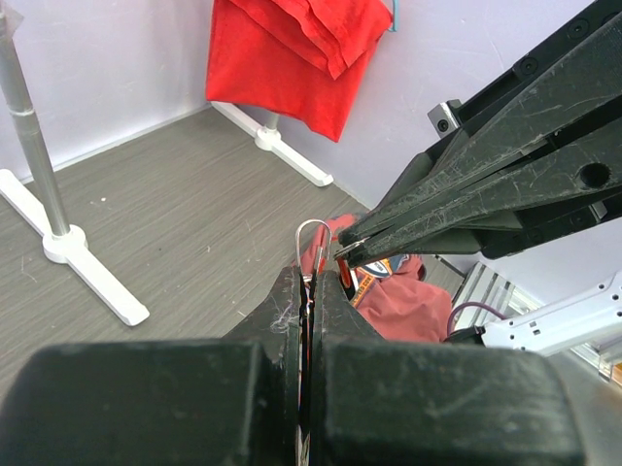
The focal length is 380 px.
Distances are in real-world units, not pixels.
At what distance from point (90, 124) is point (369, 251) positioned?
30.09 inches

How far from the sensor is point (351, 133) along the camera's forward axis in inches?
32.58

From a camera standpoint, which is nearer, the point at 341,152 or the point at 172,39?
the point at 172,39

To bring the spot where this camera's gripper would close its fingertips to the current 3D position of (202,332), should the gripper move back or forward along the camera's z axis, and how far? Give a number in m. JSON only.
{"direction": "forward", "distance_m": 0.423}

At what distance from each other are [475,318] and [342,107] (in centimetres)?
47.6

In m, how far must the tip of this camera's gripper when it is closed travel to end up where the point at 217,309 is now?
0.486

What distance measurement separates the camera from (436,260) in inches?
31.31

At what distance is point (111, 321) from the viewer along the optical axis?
21.52 inches

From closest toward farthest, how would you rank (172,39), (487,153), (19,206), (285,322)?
(285,322) → (487,153) → (19,206) → (172,39)

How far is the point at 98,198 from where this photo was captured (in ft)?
2.210

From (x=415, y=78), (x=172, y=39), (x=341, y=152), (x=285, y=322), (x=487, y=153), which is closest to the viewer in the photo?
(x=285, y=322)

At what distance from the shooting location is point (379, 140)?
2.619 ft

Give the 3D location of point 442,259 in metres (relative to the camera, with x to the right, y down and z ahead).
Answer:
(0.280, 0.054, 0.811)

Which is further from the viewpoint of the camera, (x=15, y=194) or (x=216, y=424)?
(x=15, y=194)

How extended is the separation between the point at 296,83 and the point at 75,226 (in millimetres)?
469

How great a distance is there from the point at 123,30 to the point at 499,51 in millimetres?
630

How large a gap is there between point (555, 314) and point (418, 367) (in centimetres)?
51.5

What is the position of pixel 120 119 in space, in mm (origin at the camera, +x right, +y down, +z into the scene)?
(-386, -233, 764)

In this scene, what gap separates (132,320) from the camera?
533 millimetres

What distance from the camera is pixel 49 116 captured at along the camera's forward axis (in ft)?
2.100

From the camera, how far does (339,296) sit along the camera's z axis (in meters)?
0.112

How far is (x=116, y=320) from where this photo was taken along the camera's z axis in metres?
0.549

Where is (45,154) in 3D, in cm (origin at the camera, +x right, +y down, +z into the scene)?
(-32.6, -9.8, 46.0)

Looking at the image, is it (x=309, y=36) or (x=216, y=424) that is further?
(x=309, y=36)

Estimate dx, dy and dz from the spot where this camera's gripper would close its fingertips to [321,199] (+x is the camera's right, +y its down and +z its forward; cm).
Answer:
(2.3, -9.2, 67.1)

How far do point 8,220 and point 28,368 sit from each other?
732mm

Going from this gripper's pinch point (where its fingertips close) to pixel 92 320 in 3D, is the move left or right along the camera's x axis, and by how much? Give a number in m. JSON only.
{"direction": "left", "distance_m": 0.312}
